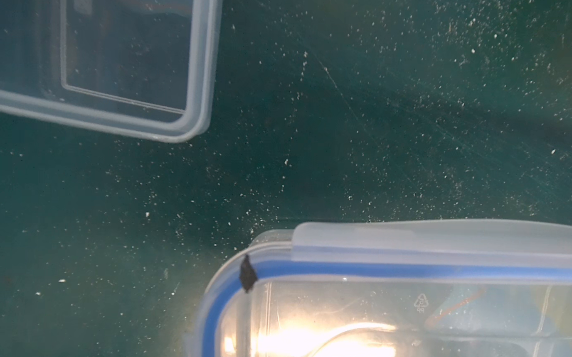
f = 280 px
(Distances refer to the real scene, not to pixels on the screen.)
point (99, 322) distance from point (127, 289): 23 millimetres.
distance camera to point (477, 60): 153 millimetres.
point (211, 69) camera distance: 149 millimetres.
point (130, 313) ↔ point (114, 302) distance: 9 millimetres.
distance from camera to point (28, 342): 154 millimetres.
